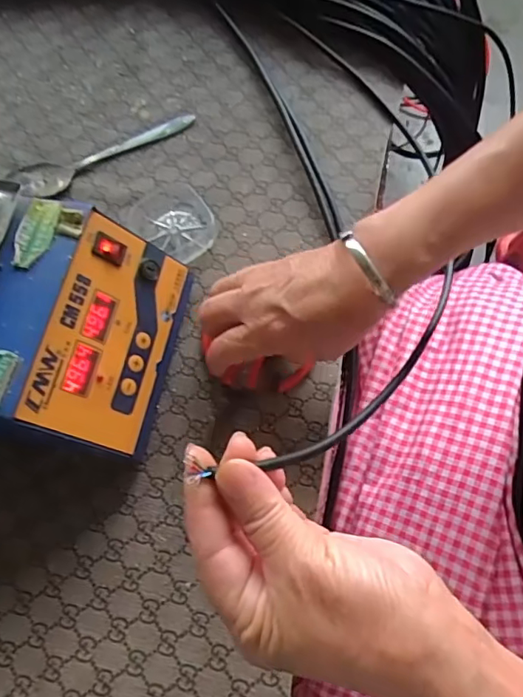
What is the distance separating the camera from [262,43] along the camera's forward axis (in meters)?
0.441

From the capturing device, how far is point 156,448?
0.352 meters

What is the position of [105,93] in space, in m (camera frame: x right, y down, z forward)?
(-0.129, -0.210, 0.441)

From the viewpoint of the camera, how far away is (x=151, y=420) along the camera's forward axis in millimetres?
359

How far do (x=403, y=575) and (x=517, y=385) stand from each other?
0.222 metres

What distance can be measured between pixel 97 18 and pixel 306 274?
0.331 metres

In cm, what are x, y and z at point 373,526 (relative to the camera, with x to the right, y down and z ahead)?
(7.7, 12.2, 36.4)

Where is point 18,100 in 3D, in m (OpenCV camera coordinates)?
(-0.203, -0.206, 0.447)

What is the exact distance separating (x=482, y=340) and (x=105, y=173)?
318 millimetres

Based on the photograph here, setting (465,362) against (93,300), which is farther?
(465,362)

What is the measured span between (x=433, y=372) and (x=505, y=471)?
0.309ft

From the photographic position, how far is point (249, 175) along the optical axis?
0.413 meters

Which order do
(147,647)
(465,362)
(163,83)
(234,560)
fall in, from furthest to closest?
(163,83) > (465,362) > (147,647) > (234,560)

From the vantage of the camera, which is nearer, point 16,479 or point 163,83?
point 16,479

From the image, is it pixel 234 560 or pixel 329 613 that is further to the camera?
pixel 234 560

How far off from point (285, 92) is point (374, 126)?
77mm

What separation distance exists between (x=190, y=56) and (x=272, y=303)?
0.877 feet

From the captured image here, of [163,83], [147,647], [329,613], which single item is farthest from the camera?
[163,83]

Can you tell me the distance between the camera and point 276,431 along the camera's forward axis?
35.0 cm

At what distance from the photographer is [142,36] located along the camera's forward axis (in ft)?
1.480

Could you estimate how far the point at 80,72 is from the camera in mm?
448

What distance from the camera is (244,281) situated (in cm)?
32.4

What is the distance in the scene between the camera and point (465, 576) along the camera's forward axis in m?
0.324
